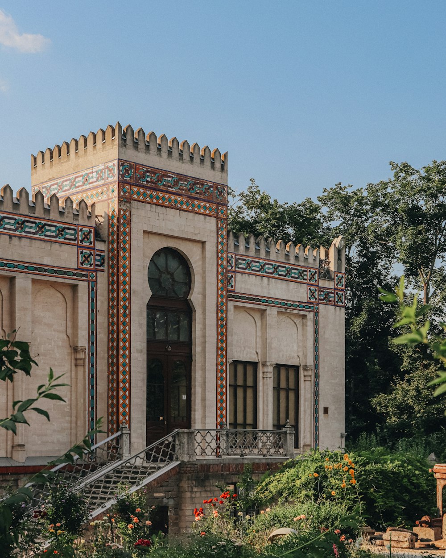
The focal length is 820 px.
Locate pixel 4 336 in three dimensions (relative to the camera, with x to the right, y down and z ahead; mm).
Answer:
(-4125, 1081, 15531)

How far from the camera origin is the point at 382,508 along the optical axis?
1528 centimetres

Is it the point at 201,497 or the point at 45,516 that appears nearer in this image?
the point at 45,516

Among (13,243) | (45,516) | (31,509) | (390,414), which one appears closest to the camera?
(45,516)

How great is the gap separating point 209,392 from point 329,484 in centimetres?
499

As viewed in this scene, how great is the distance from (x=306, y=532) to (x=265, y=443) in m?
9.19

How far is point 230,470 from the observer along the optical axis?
17.9 m

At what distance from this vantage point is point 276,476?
55.0 feet

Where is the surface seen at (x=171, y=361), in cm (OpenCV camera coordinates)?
(-123, 195, 1955)

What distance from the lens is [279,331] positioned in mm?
22438

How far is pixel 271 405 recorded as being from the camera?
2167 centimetres

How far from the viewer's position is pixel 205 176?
804 inches

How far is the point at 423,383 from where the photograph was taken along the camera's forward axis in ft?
84.9

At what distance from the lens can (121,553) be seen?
31.1 ft

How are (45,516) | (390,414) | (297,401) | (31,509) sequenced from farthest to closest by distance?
(390,414), (297,401), (31,509), (45,516)

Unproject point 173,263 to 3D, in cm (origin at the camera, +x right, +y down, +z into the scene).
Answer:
(-120, -37, 1988)

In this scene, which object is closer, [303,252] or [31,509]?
[31,509]

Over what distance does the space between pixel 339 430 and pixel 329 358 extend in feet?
6.95

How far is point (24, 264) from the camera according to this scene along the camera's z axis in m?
17.0

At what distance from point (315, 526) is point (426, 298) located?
1720 centimetres

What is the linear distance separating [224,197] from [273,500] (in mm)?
7849

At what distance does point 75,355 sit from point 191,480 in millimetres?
3706

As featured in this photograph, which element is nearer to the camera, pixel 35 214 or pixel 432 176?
pixel 35 214
